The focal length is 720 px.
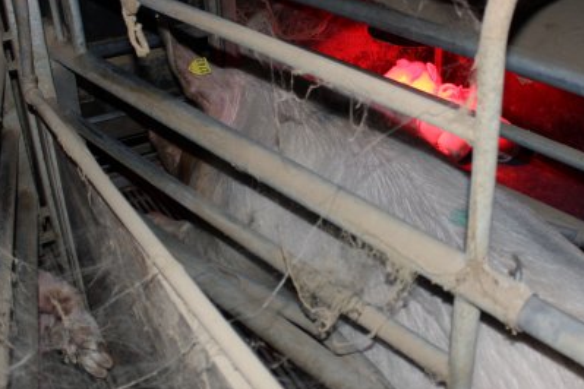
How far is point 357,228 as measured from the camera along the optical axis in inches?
52.6

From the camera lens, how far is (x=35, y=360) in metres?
1.91

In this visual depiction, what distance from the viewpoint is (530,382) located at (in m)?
1.53

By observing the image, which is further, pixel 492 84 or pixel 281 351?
pixel 281 351

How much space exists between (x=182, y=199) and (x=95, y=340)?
0.61 m

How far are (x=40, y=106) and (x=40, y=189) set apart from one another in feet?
2.85

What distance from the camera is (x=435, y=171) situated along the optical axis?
2.05m

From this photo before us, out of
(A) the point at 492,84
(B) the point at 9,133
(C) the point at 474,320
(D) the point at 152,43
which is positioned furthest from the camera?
(D) the point at 152,43

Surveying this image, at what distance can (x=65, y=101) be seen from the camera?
254 cm

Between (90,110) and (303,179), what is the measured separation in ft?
8.09

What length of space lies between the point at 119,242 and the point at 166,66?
194cm

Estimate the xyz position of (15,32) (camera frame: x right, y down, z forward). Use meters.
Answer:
(-0.94, -0.55, 2.53)

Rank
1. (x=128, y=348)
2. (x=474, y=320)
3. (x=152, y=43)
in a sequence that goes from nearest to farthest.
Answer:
(x=474, y=320) < (x=128, y=348) < (x=152, y=43)

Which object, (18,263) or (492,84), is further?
(18,263)

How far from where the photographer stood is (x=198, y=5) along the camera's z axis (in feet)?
11.8

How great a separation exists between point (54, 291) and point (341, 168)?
100 cm

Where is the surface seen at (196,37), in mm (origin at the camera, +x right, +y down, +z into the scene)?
(-468, -780, 3618)

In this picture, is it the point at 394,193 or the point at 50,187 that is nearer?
the point at 394,193

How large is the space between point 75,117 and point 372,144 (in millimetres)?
996

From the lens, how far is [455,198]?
6.26 ft

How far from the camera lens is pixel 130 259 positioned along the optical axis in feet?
6.31

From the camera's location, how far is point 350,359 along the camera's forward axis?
181 cm

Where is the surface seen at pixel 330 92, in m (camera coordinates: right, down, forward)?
(0.14, -0.36, 2.56)
